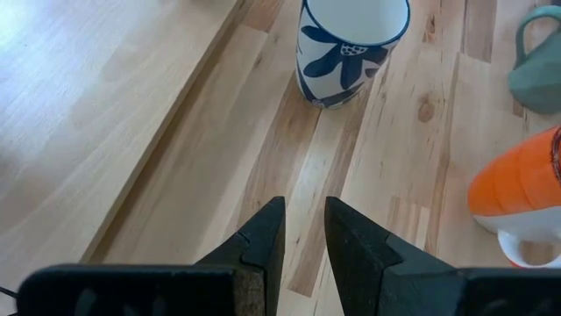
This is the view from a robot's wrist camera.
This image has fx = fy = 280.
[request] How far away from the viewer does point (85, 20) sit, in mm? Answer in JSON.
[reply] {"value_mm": 257}
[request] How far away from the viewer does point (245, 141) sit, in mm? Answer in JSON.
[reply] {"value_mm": 280}
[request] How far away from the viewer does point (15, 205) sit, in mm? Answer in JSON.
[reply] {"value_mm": 200}
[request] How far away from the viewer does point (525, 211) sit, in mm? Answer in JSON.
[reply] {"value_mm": 211}
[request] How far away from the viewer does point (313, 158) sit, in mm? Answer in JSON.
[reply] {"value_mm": 281}
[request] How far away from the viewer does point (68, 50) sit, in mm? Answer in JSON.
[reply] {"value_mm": 245}
